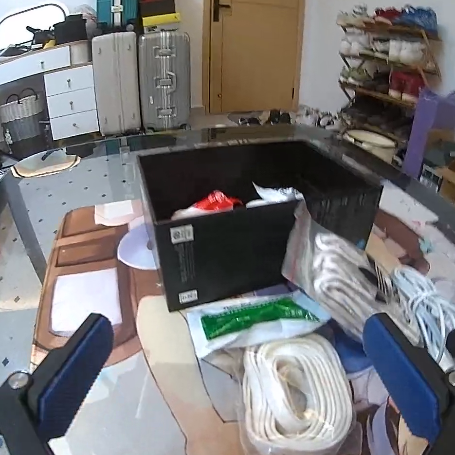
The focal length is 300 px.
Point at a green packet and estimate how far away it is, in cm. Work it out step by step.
Location: (236, 318)
Opposite edges: (202, 326), (305, 309)
Apparent size = √((305 - 202)² + (326 - 309)²) = 104 px
Physical size ≈ 5.9 cm
Depth = focal length · physical size / apparent size = 300 · 5.9 / 104 = 17.0 cm
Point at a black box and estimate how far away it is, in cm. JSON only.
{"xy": [147, 9], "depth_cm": 154.3}
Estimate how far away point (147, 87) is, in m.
1.752
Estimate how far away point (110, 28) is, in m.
1.474
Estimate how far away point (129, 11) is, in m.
1.462
